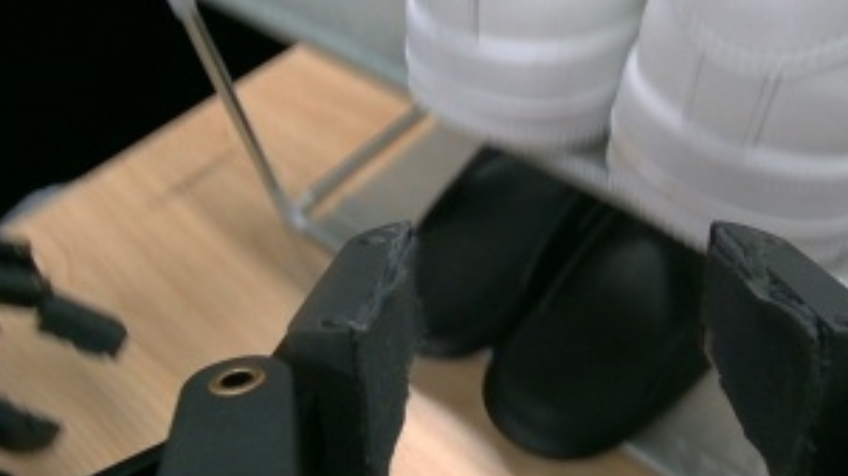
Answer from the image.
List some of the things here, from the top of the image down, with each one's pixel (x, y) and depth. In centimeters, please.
black slipper: [494, 240], 38.4 cm
black slipper: [612, 345], 33.8 cm

